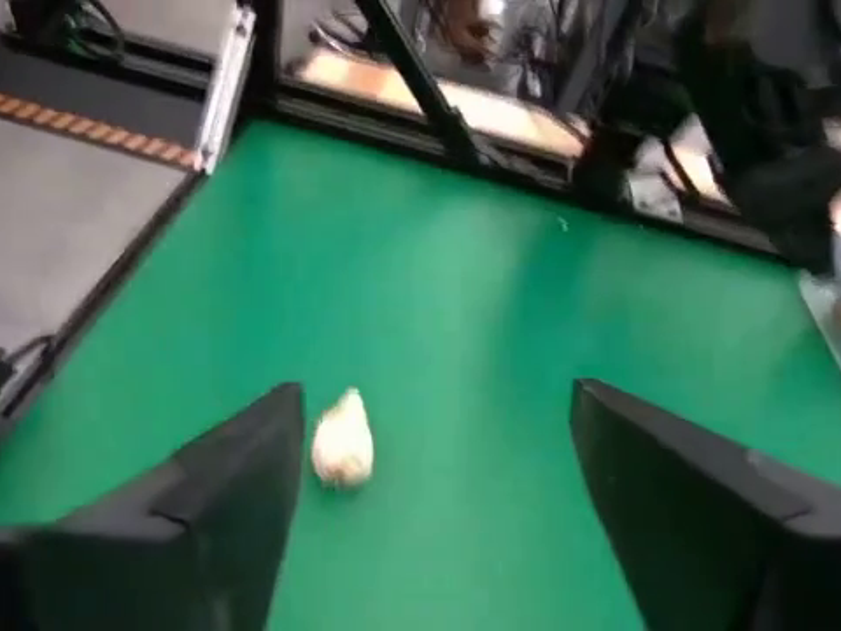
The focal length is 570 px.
<question>Along the hand's own axes, what displacement gets it to the garlic?</question>
<answer>0.028 meters to the left, 0.130 meters down, 0.195 meters forward</answer>
